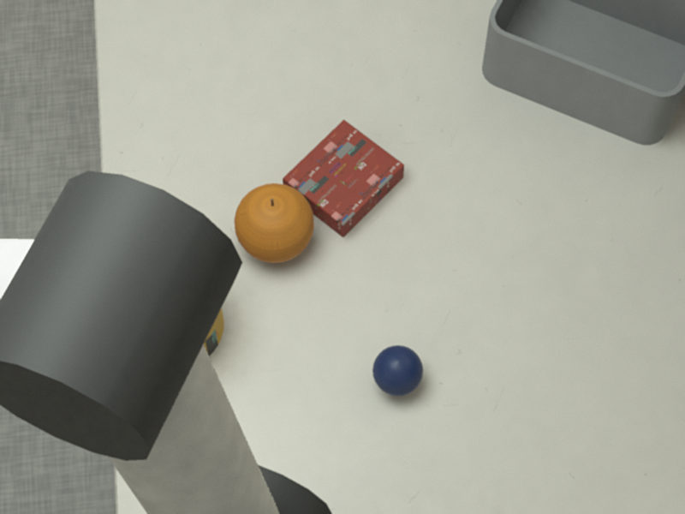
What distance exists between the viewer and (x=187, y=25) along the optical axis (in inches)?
55.07

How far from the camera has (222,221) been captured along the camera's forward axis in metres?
1.300

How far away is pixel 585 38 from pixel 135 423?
0.881 meters

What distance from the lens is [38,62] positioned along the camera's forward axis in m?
2.291

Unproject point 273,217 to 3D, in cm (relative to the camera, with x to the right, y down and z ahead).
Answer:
(-5.9, -3.4, 123.0)

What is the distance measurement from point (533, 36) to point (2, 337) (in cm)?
87.5

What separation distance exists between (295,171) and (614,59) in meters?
0.334

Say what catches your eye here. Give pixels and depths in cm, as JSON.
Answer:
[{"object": "box", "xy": [345, 177], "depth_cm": 129.2}]

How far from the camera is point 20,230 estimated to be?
2.154 metres

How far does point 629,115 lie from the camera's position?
4.282ft

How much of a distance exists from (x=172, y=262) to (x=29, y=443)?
4.710 feet

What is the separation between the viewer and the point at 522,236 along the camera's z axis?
129.2 cm

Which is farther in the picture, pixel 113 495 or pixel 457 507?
pixel 113 495

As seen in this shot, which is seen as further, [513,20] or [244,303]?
[513,20]

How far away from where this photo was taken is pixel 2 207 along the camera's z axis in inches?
85.50

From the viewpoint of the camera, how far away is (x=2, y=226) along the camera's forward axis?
2.157 meters

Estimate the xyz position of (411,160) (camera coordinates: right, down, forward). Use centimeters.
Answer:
(6.4, -8.9, 132.9)

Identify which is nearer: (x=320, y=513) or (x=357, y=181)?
(x=320, y=513)
